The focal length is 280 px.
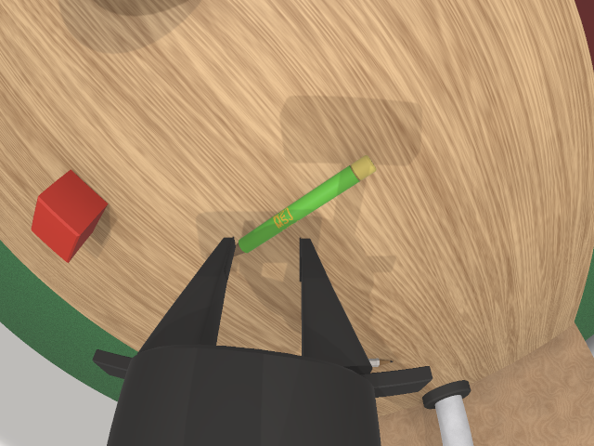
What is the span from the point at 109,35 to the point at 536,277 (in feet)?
1.345

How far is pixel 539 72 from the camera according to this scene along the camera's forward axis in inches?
4.30

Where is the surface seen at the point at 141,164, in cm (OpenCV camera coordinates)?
(-9.7, -3.6, 15.4)

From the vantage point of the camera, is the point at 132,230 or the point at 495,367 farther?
the point at 495,367

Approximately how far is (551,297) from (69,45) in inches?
20.63

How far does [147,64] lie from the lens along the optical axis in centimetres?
11.9

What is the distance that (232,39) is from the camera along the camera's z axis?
0.114m

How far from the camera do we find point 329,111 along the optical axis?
13.6 centimetres

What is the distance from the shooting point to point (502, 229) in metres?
0.179

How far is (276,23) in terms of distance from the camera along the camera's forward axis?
0.110 meters

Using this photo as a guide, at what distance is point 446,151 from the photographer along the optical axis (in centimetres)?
14.7

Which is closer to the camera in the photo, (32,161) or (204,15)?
(204,15)

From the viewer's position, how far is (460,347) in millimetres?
286

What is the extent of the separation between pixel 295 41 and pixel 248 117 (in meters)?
0.047

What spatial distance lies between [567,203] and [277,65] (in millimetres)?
257

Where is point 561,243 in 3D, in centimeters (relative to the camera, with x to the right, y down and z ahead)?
(26.6, 2.1, 18.9)

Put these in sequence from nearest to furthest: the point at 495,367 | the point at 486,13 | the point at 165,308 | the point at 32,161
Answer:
the point at 486,13
the point at 32,161
the point at 165,308
the point at 495,367
